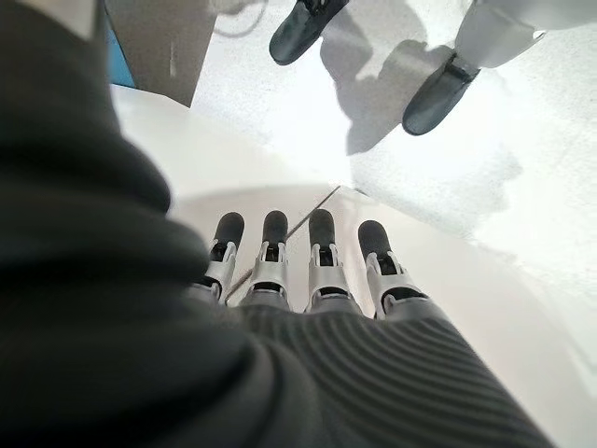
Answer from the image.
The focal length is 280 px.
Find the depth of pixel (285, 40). 46.1 centimeters or so.
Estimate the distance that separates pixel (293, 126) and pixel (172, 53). About 30.7 centimeters, straight-line.
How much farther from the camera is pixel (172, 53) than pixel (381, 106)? 11.5 centimeters behind.
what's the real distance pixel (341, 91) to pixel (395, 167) Approximately 16.4 centimeters.
